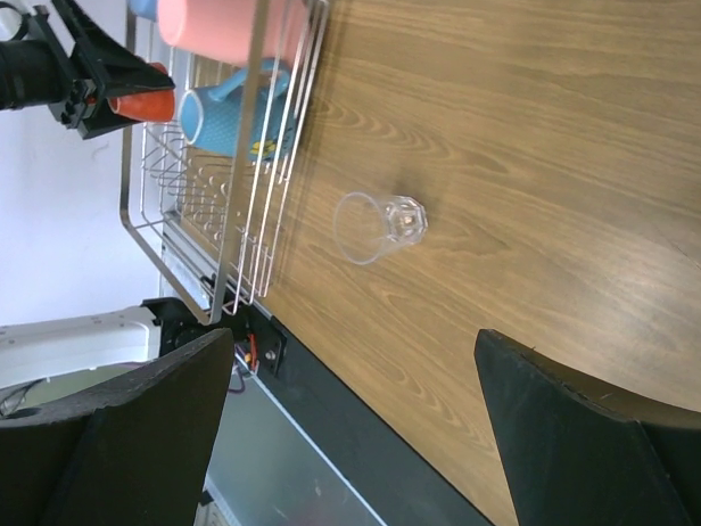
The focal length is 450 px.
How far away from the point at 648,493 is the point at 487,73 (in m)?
0.356

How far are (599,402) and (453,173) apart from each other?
334mm

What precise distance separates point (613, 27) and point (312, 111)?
12.47 inches

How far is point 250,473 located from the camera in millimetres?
776

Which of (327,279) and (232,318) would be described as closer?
(327,279)

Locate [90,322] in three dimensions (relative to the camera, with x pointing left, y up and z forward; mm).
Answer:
(311, -72, 532)

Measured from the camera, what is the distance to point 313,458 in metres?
0.623

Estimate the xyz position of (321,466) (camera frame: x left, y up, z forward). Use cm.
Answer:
(4.0, -28.1, 61.2)

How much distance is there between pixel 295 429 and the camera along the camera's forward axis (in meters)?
0.647

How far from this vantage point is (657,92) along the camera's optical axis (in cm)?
27.9

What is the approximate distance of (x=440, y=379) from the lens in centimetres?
44.2

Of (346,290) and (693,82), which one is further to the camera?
(346,290)

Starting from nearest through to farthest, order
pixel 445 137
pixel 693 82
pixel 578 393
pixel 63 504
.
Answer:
pixel 63 504, pixel 578 393, pixel 693 82, pixel 445 137

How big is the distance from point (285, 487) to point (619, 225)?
61.8 centimetres

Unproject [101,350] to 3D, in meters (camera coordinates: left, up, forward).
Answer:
(0.298, -0.104, 0.531)

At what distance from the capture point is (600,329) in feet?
1.069

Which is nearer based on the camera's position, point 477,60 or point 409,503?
point 477,60

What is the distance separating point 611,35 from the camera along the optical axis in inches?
11.52

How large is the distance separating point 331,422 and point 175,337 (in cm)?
23.5

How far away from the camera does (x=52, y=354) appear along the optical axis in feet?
1.622

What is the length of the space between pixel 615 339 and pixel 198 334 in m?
0.498

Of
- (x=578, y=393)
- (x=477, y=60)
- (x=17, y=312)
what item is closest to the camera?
(x=578, y=393)

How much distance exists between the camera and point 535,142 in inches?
13.38
